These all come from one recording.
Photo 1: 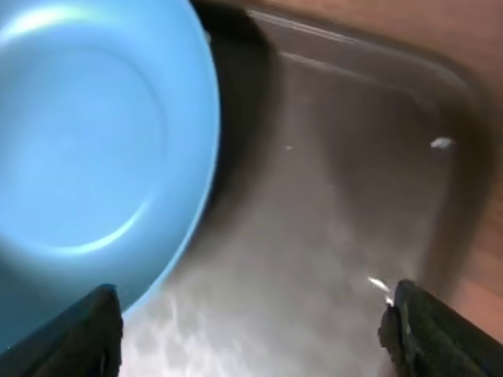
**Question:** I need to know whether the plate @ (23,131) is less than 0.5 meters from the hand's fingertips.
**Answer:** yes

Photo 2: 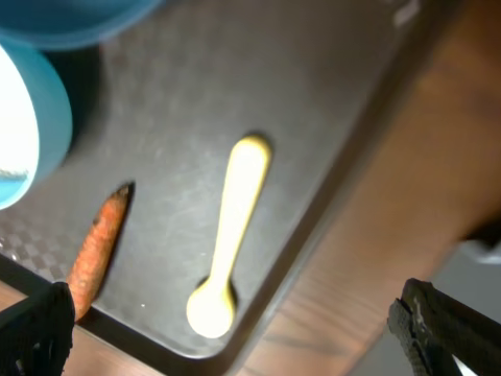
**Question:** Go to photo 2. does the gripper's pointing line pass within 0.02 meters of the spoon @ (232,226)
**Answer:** no

